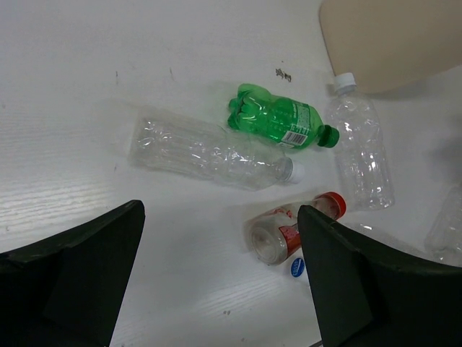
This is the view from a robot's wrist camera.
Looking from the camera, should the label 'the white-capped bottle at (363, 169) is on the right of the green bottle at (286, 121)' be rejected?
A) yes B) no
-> B)
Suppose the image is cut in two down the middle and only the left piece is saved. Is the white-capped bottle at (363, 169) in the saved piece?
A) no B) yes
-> A)
